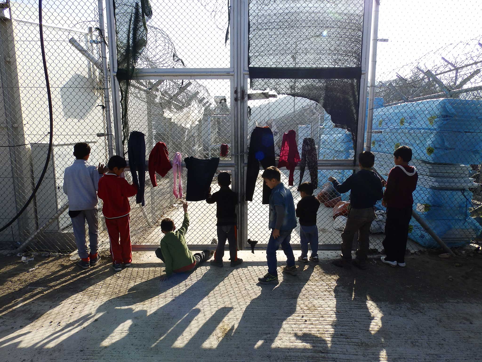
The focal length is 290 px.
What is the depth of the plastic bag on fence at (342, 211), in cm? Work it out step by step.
Edge pixels: (349, 202), (334, 219)
Physical size ≈ 39.1 cm
Size in pixels = sqrt((349 - 334)^2 + (219 - 202)^2) = 23 px
Depth = focal length * physical size / size in pixels = 290 * 39.1 / 23 = 493.0 cm
